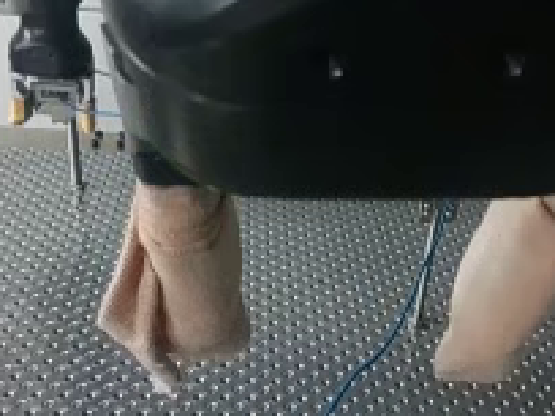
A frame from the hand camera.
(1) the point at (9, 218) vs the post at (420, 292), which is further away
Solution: As for the point at (9, 218) and the post at (420, 292), the farther away is the point at (9, 218).
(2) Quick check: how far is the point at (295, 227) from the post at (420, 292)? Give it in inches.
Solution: Taking depth into account, the point at (295, 227) and the post at (420, 292) are 7.7in apart.
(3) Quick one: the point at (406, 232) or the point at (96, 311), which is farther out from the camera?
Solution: Of the point at (96, 311) and the point at (406, 232), the more remote from the camera is the point at (406, 232).
